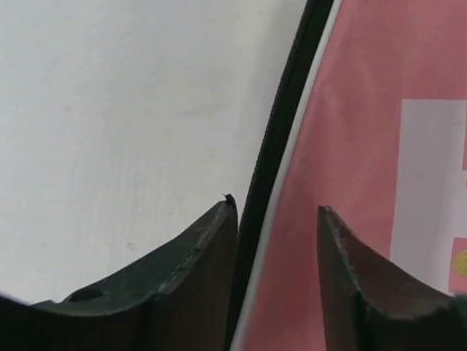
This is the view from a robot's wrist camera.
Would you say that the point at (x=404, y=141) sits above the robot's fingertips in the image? Yes.
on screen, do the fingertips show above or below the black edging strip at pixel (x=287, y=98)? In the image, the fingertips are below the black edging strip at pixel (x=287, y=98).
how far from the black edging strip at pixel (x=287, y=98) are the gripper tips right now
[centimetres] 8.9 centimeters from the fingertips.
